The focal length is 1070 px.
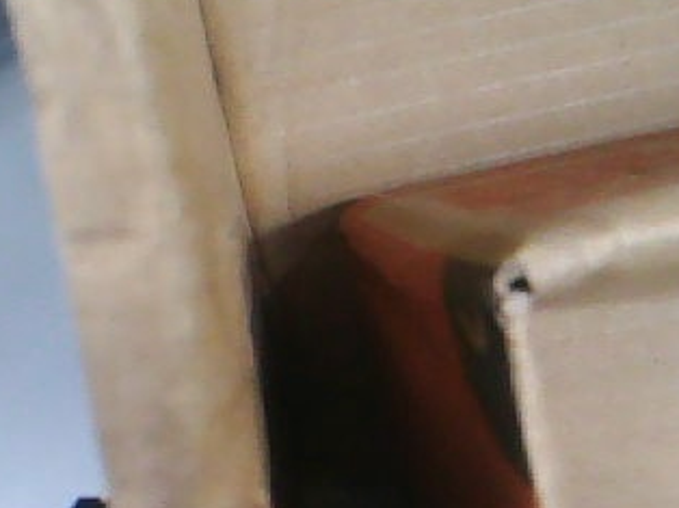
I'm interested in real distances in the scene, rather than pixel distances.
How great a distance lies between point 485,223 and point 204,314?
40 mm

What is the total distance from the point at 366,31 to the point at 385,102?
17mm

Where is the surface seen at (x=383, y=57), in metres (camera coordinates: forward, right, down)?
(0.237, 0.009, -0.043)

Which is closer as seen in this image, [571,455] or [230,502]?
[230,502]

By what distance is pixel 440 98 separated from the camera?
0.779ft

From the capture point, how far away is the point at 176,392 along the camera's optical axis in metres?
0.072

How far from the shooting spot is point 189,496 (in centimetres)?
7.3

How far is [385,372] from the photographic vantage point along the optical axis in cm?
16.4

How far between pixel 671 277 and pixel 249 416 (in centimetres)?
4.2

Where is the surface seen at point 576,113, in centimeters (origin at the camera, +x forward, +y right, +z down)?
(24.0, 5.1, -3.0)

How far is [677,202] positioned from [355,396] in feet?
0.337

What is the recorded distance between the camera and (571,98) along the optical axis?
0.241 meters

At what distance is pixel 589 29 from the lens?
24.5 centimetres

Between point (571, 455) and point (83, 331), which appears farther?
point (571, 455)

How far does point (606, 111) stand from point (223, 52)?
8.4cm

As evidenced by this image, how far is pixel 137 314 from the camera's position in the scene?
0.233 feet

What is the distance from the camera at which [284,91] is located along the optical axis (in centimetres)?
23.1

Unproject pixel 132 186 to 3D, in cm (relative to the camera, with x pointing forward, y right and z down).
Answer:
(7.1, -1.4, -0.5)

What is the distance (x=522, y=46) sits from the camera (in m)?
0.243

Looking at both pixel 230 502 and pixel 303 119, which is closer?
pixel 230 502

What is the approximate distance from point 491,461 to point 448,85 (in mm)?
151
